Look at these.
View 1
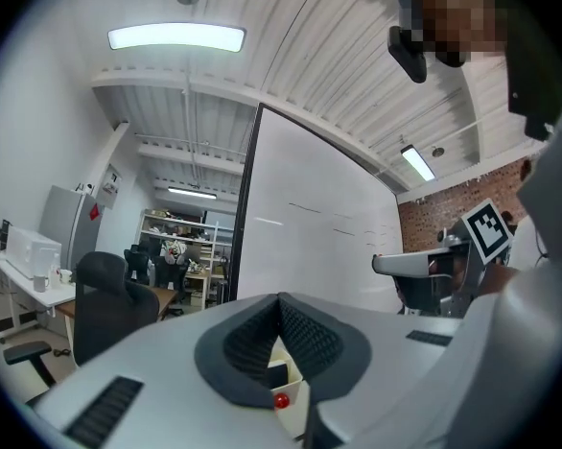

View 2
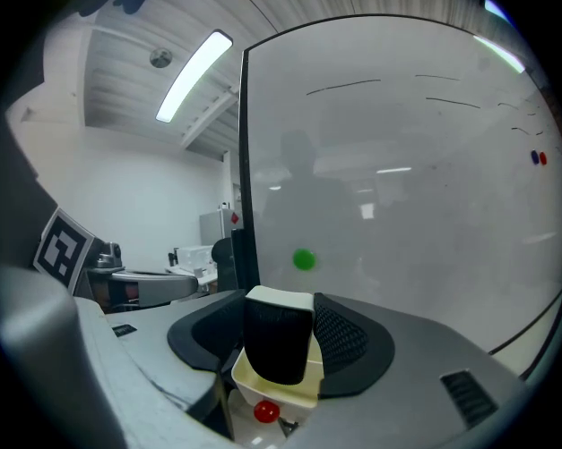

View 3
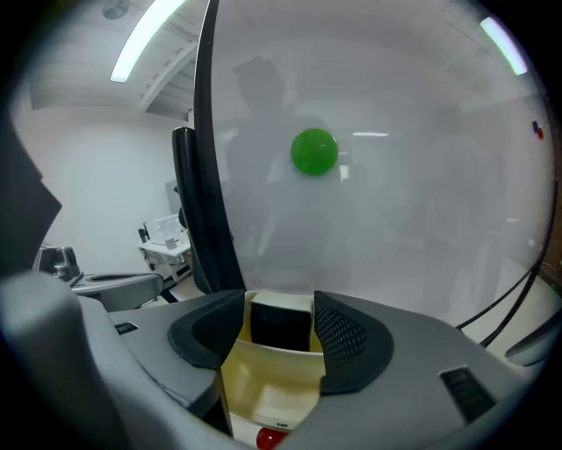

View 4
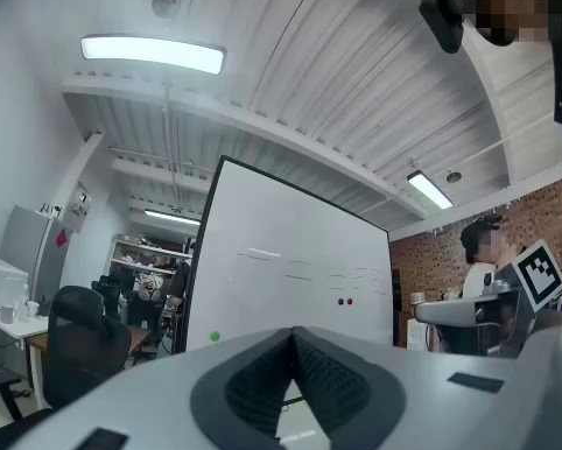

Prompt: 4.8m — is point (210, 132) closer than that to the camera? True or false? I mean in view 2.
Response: true

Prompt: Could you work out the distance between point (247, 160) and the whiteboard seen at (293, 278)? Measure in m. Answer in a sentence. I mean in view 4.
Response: That's roughly 2.31m.

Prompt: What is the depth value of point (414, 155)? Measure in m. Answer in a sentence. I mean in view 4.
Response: The depth is 2.04m.

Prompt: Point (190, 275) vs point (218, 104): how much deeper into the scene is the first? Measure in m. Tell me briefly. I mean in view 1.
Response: Around 1.04m, I think.

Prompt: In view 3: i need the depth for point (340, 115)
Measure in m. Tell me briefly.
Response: Around 0.07m.

